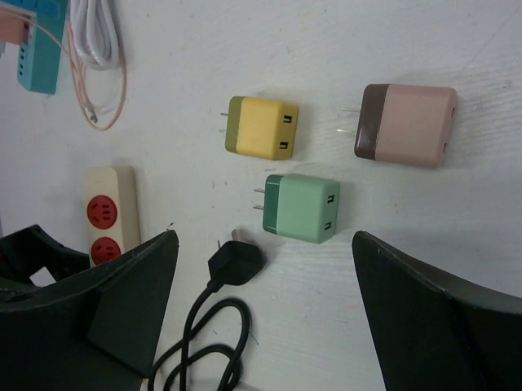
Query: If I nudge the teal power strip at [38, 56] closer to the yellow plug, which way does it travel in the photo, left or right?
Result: Right.
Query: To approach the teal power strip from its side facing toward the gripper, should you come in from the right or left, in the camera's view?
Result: Right.
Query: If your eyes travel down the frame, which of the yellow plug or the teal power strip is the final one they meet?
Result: The yellow plug.
